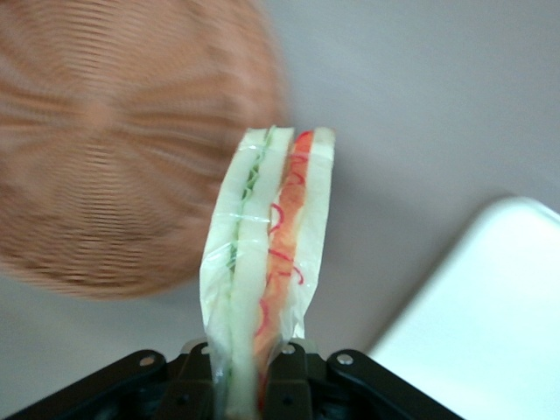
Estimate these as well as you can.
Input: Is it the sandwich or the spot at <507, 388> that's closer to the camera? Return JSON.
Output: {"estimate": "sandwich"}
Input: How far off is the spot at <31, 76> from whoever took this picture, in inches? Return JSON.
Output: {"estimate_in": 10.7}
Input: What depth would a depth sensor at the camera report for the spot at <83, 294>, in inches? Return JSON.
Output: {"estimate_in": 11.1}
